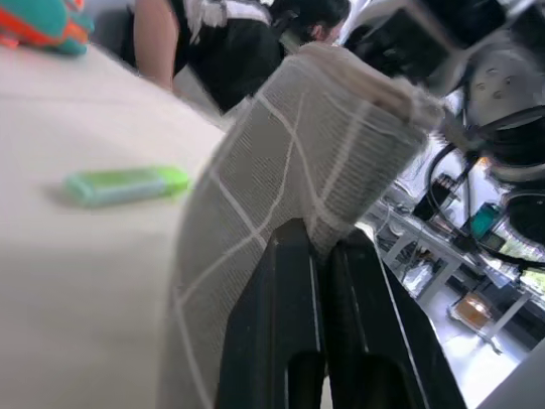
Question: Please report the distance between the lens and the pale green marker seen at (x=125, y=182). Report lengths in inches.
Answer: 10.9 inches

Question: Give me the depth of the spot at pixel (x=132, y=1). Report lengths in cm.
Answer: 96.5 centimeters

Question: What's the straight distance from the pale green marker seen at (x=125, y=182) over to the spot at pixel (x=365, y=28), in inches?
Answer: 7.2 inches

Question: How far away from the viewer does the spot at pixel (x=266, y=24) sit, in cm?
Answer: 98.3 centimeters

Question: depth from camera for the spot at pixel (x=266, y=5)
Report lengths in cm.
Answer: 99.1 centimeters

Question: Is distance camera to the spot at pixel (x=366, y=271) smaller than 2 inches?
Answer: Nope

